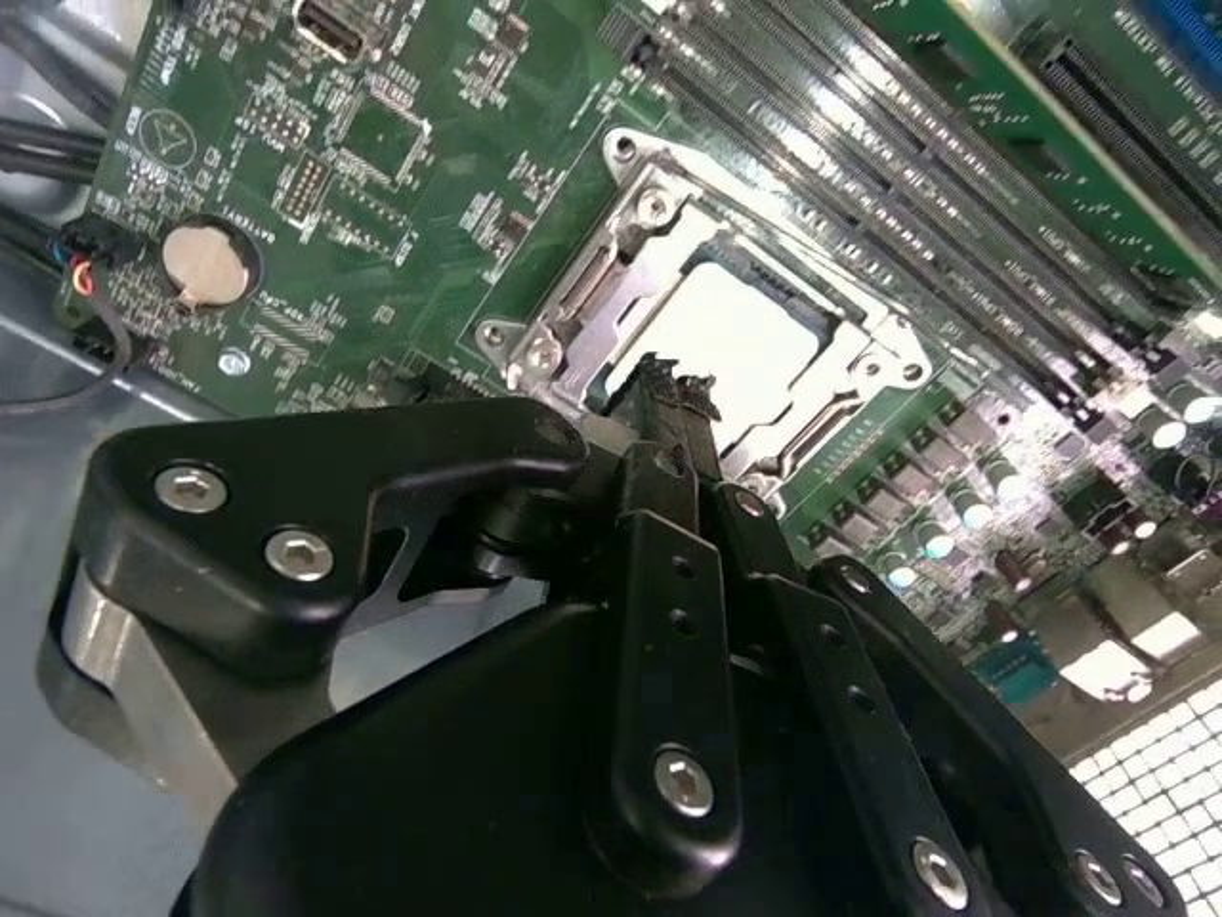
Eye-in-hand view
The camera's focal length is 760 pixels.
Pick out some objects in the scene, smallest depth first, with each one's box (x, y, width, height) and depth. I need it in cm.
- RAM slot: [729, 0, 440, 338], 15.6 cm
- green circuit board: [1008, 2, 214, 267], 15.9 cm
- RAM slot: [1039, 38, 183, 222], 16.0 cm
- RAM slot: [672, 32, 443, 358], 16.9 cm
- black cable: [0, 17, 116, 111], 17.6 cm
- green circuit board: [92, 0, 571, 415], 17.6 cm
- green motherboard: [90, 0, 1132, 642], 17.6 cm
- black cable: [0, 115, 105, 44], 18.0 cm
- black cable: [0, 285, 134, 133], 18.0 cm
- black cable: [0, 143, 97, 42], 18.2 cm
- RAM slot: [664, 69, 426, 351], 19.1 cm
- green circuit board: [783, 380, 174, 182], 21.5 cm

